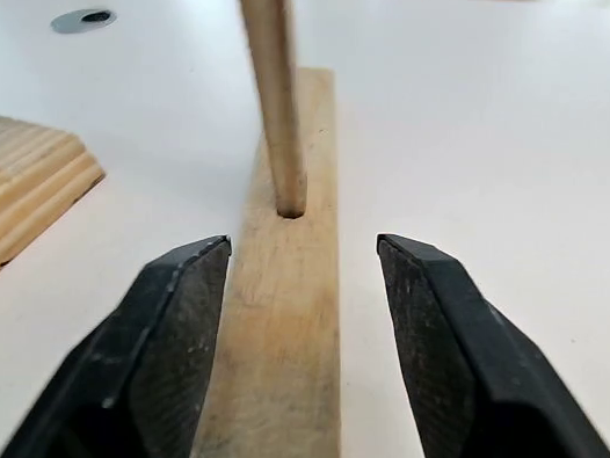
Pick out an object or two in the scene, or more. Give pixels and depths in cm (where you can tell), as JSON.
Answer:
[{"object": "wooden board", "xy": [285, 408], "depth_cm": 8.4}, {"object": "thin round wooden dowel", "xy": [268, 73]}]

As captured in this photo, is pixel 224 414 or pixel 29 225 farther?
pixel 29 225

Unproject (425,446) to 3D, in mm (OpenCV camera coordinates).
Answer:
(23, 42, 67)

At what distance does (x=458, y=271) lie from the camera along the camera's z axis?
0.228 ft

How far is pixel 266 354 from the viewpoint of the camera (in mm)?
92

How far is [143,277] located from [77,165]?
5.48 inches

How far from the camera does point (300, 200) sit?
0.12 m

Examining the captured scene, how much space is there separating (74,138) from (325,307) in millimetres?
155

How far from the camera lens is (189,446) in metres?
0.07

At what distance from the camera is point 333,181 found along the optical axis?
143 mm

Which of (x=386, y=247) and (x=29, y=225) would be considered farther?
(x=29, y=225)

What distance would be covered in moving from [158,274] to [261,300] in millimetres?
40

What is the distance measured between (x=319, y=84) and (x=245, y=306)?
0.15 meters

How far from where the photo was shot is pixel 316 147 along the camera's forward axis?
0.16 m

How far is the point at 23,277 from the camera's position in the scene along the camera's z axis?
14.3 cm

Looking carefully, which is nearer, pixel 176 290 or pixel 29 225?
pixel 176 290

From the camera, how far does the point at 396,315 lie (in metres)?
0.08

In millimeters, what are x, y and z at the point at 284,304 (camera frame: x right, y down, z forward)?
(-6, 22, 102)
